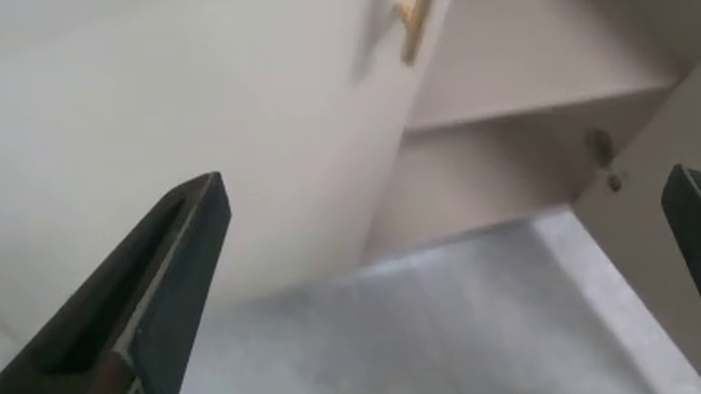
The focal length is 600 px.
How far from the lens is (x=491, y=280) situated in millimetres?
941

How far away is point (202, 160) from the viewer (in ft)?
1.372

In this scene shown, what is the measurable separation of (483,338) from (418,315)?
109 millimetres

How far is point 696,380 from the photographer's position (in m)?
0.894

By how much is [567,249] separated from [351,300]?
1.274 ft

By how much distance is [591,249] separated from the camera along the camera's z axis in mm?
988

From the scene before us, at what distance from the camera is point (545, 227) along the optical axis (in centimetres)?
99.0

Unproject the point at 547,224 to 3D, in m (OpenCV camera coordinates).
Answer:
(0.344, 0.048, 0.996)

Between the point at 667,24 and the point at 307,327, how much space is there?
2.094ft

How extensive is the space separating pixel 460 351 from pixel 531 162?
0.331 m

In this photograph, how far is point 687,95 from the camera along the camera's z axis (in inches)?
28.99

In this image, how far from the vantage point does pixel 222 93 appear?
368mm

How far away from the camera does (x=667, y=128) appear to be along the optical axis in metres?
0.778

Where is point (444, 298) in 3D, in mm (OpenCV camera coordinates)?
(149, 160, 914)

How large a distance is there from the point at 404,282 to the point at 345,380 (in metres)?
0.178

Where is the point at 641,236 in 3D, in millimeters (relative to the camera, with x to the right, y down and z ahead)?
(457, 62, 879)

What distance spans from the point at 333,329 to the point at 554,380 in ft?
1.141

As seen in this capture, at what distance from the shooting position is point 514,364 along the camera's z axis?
87.3cm
